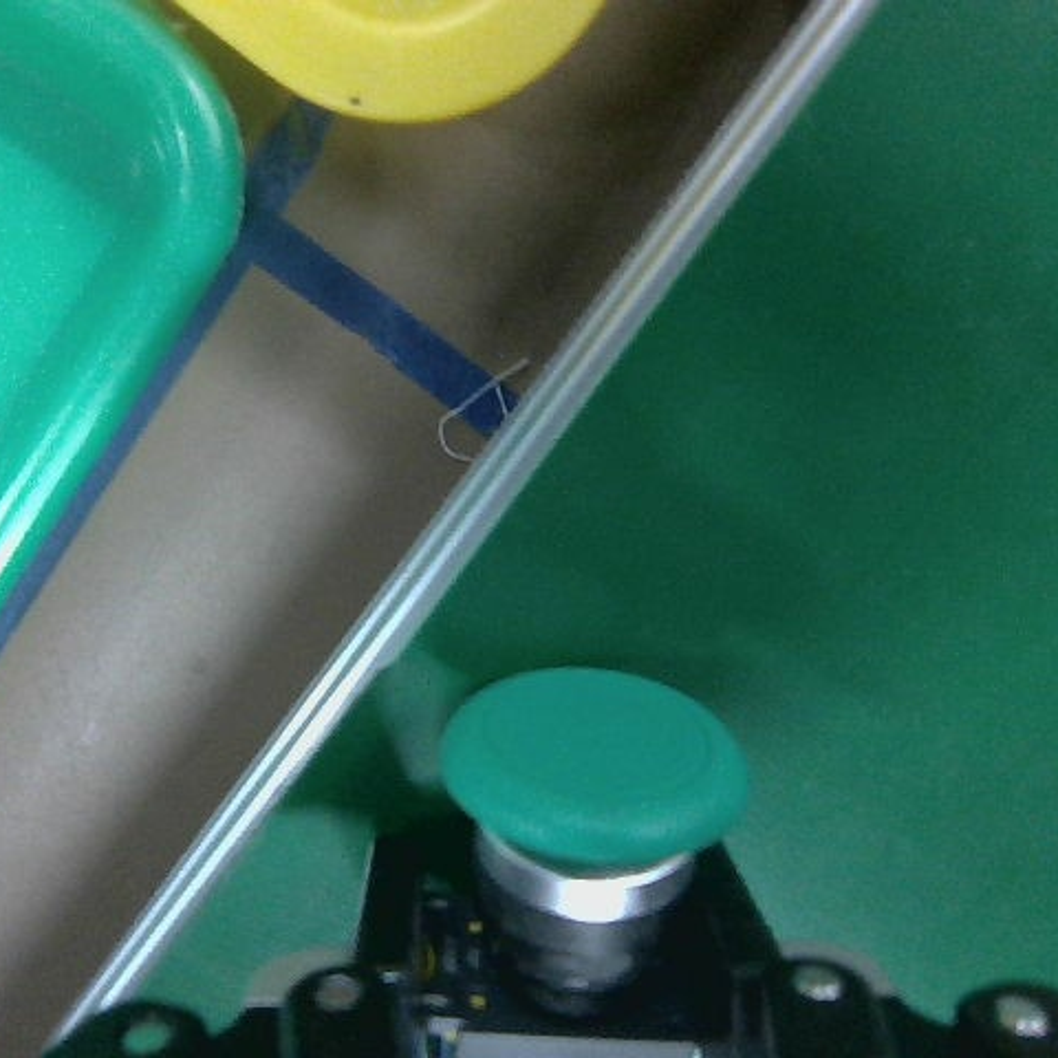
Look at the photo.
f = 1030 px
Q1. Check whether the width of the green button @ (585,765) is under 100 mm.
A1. Yes

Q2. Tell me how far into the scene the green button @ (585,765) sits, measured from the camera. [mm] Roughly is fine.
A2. 133

